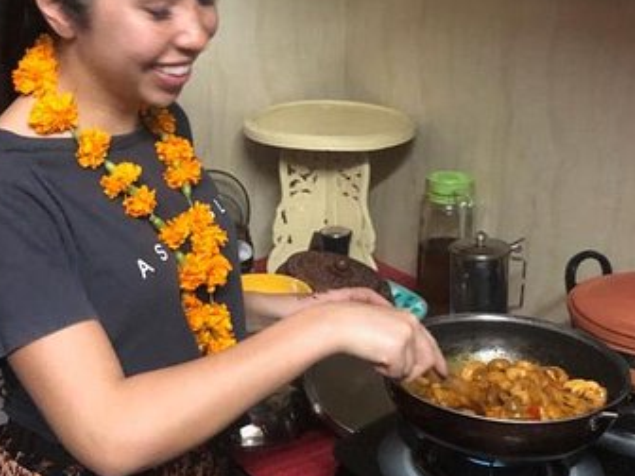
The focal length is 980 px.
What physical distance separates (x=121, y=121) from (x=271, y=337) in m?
0.32

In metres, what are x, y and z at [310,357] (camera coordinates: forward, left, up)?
(0.92, 0.01, -0.11)

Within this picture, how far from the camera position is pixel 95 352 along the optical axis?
87 cm

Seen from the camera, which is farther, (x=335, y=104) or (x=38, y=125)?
(x=335, y=104)

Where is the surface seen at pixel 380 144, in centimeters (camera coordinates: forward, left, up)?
(162, -10, 15)

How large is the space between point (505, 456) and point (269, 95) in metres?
0.98

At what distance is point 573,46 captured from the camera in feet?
4.77

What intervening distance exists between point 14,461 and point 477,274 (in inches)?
29.3

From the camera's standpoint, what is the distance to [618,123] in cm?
141

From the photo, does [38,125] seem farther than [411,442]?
No

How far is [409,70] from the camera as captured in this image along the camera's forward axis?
175 cm

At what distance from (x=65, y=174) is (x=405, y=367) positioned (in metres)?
0.39

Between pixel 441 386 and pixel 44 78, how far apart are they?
0.55 metres

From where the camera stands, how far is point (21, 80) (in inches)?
39.8

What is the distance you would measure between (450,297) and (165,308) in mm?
683

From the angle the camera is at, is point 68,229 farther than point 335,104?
No

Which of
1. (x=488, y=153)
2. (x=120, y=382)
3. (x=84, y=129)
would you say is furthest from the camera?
(x=488, y=153)

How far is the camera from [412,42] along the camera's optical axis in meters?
1.72

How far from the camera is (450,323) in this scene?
1225mm

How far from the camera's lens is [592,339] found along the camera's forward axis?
117cm

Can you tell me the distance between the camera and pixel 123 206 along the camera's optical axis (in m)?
1.02

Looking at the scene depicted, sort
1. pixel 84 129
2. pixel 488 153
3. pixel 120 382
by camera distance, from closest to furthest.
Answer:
pixel 120 382 → pixel 84 129 → pixel 488 153

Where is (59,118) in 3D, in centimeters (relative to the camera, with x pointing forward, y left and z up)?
(99, 27, 12)
